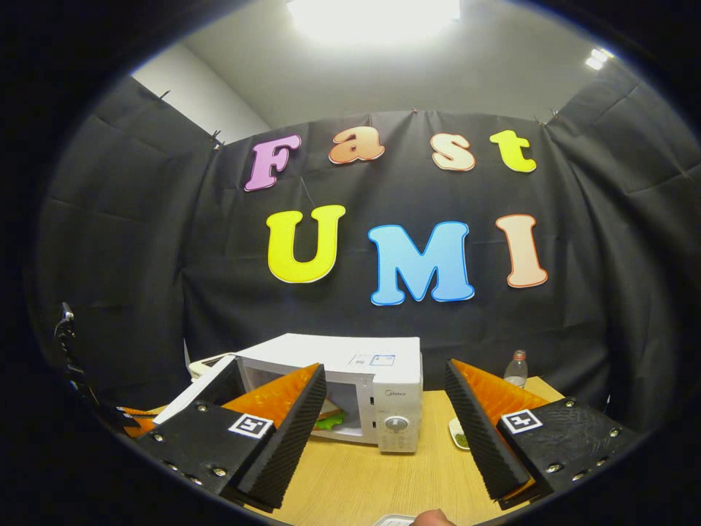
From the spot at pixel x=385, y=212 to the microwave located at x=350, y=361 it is 59 cm.
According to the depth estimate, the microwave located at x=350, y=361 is 42 cm from the camera.
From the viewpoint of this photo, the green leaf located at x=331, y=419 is 42 cm away.
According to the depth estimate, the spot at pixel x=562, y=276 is 59 cm from the camera.
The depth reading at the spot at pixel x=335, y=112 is 207 cm.
